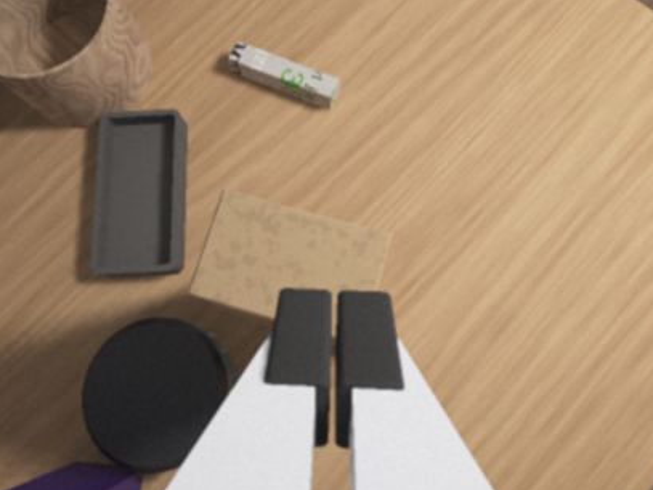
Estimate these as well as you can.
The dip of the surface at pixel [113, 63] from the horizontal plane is 90°.
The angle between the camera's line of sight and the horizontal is 79°.
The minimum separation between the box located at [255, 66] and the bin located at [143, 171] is 5 cm.
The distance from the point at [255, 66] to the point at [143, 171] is 11 cm.
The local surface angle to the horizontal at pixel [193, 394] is 0°.
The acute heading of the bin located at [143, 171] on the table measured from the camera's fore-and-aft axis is 2°.
